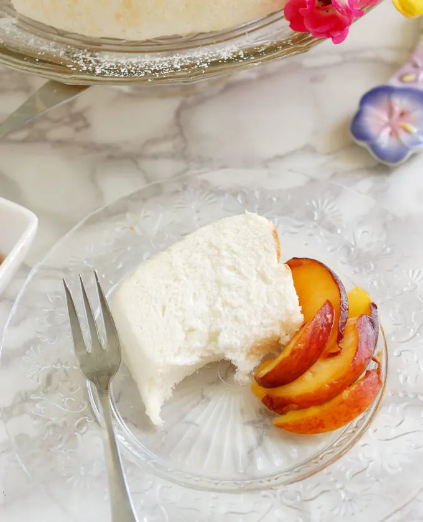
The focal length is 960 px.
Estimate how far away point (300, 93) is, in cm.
53.5
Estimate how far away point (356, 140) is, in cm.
50.4
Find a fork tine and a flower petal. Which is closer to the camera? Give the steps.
Fork tine: at (91, 321), depth ≈ 42.3 cm
Flower petal: at (390, 151), depth ≈ 49.4 cm
Depths: 42.3 < 49.4
Closer to the camera: fork tine
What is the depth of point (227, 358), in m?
0.42
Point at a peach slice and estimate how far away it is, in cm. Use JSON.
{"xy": [326, 371], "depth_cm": 40.3}
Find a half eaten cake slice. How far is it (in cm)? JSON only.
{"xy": [205, 307], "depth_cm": 42.5}
